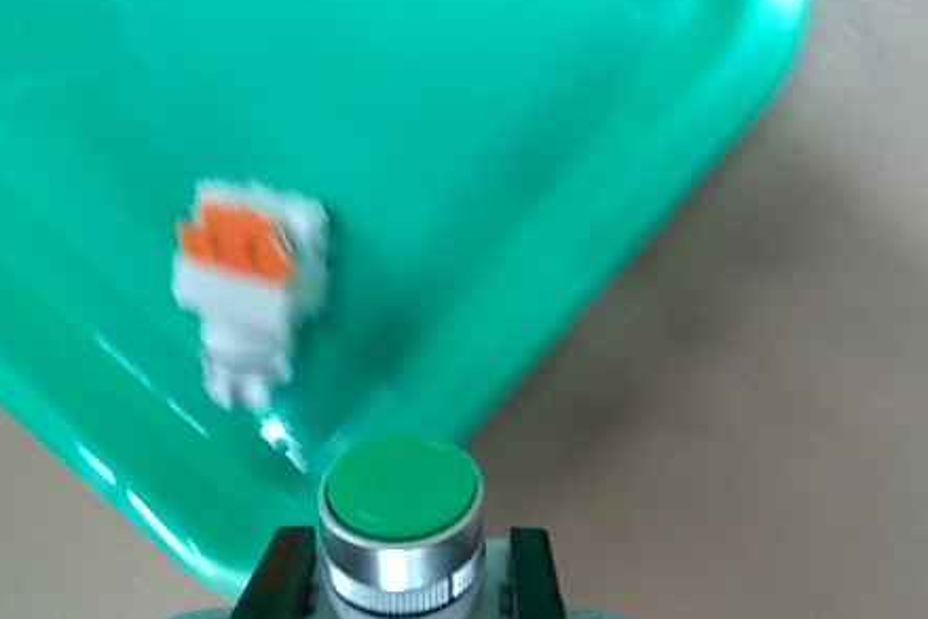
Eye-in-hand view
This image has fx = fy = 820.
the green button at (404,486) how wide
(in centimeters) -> ~2.5 cm
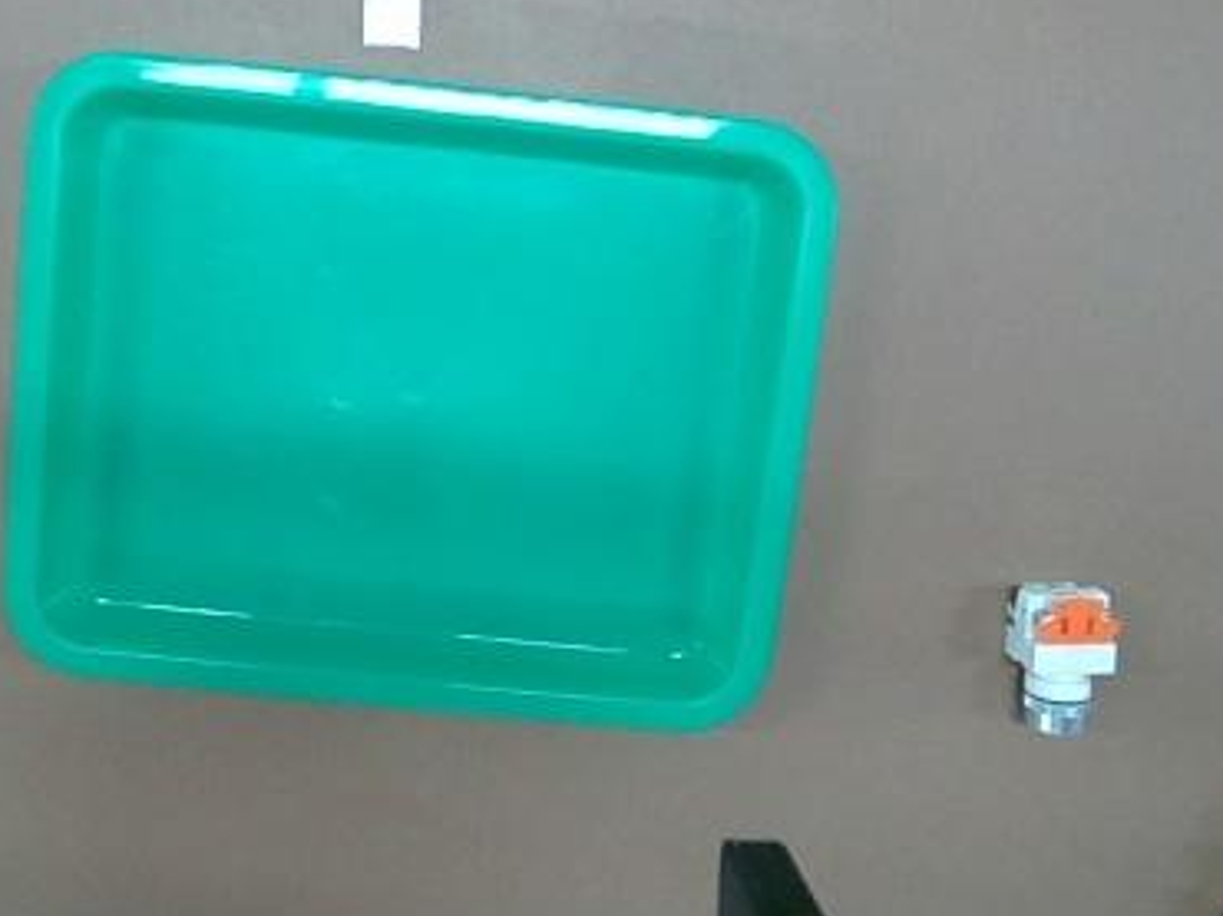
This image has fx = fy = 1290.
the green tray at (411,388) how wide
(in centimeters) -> ~33.5 cm
